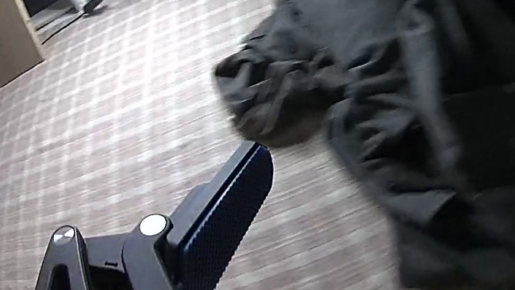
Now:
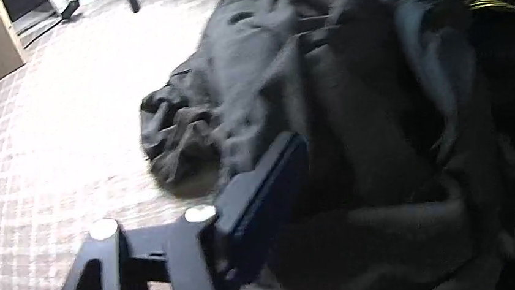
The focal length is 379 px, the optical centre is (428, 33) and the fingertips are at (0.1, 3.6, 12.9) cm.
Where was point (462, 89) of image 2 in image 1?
out of view
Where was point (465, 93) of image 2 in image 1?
out of view
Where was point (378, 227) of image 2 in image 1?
out of view
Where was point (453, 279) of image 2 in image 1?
out of view
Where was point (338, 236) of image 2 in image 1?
[500, 101]
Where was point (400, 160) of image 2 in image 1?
out of view
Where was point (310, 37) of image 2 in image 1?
out of view
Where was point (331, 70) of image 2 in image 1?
out of view
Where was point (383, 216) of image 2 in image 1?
out of view
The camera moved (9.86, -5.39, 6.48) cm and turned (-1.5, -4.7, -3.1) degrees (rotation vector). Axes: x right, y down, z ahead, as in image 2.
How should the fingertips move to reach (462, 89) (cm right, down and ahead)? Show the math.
Match in image 1: out of view, so can't triangulate
Depth ≈ 19.3 cm
Right of the camera = (x - centre x) · depth / focal length = (462 - 428) · 19.3 / 379 = 1.7 cm
Down from the camera = (y - centre y) · depth / focal length = (89 - 33) · 19.3 / 379 = 2.9 cm
Offset = (right, down, depth) - fingertips = (1.7, 2.9, 19.3) - (0.1, 3.6, 12.9) = (1.6, -0.7, 6.4) cm
If I closed now, would that point be between the fingertips? no
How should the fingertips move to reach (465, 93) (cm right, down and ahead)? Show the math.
Match in image 1: out of view, so can't triangulate
Depth ≈ 19.2 cm
Right of the camera = (x - centre x) · depth / focal length = (465 - 428) · 19.2 / 379 = 1.9 cm
Down from the camera = (y - centre y) · depth / focal length = (93 - 33) · 19.2 / 379 = 3.0 cm
Offset = (right, down, depth) - fingertips = (1.9, 3.0, 19.2) - (0.1, 3.6, 12.9) = (1.8, -0.6, 6.3) cm
If I closed now, would that point be between the fingertips? no
